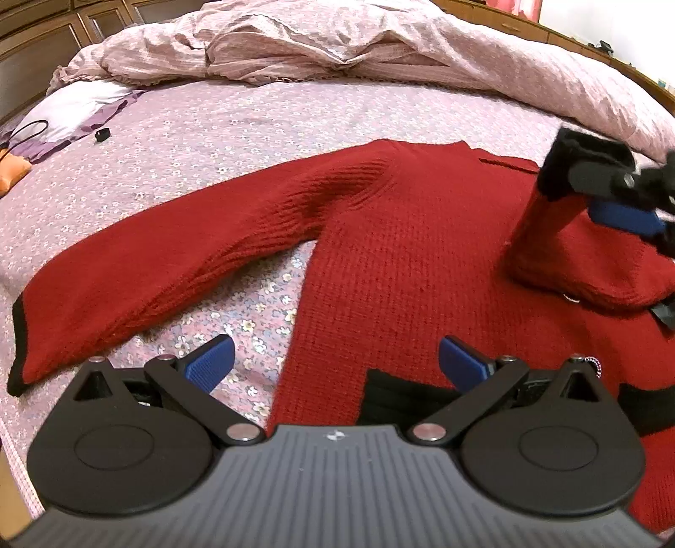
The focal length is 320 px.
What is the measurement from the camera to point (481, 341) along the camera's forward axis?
0.183 metres

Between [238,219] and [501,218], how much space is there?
0.762 feet

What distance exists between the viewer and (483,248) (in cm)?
23.8

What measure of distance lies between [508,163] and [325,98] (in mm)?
323

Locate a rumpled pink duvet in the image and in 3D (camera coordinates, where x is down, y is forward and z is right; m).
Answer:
(379,46), at (-0.433, 0.513, 0.084)

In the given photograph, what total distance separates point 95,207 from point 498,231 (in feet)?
1.359

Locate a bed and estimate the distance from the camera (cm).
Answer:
(236, 122), 41.6 cm

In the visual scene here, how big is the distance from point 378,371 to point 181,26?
0.843 m

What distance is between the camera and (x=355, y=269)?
0.707 ft

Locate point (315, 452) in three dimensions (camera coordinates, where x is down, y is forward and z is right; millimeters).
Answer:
(37, 54, -4)

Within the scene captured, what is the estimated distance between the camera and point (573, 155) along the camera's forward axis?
7.8cm

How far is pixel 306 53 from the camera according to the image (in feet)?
1.733

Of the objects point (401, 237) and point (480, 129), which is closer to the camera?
point (401, 237)

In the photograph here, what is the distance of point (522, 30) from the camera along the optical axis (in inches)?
59.64

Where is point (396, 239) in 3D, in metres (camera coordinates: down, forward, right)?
(-0.019, 0.240, 0.045)

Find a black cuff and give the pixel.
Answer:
(18, 350)

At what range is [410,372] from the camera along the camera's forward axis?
0.574 ft

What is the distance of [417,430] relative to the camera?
0.060 m

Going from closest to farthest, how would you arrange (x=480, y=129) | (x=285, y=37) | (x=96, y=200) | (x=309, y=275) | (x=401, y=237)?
(x=309, y=275) → (x=401, y=237) → (x=96, y=200) → (x=480, y=129) → (x=285, y=37)

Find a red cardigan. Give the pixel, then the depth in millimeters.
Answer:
[401,269], 218 millimeters

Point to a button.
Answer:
(591, 363)

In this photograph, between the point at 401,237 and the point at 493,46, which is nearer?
the point at 401,237
